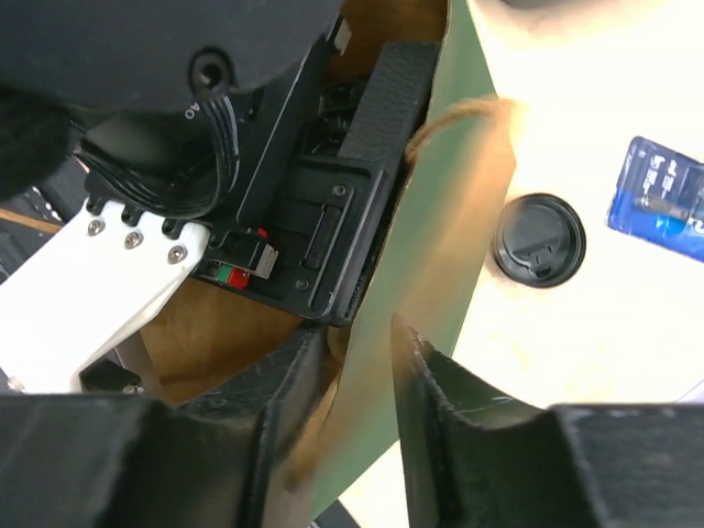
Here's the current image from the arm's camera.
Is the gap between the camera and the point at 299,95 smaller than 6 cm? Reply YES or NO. NO
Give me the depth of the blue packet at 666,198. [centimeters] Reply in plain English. Approximately 47.0 cm.
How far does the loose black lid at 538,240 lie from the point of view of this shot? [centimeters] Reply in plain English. That's 43.1 cm.
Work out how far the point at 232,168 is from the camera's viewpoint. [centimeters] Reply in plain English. 12.3 cm or so.
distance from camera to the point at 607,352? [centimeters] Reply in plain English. I'd say 48.4 cm.
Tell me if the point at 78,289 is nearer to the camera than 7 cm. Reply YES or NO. NO
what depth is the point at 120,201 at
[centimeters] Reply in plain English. That's 14.3 cm.
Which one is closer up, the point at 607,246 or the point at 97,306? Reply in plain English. That's the point at 97,306.
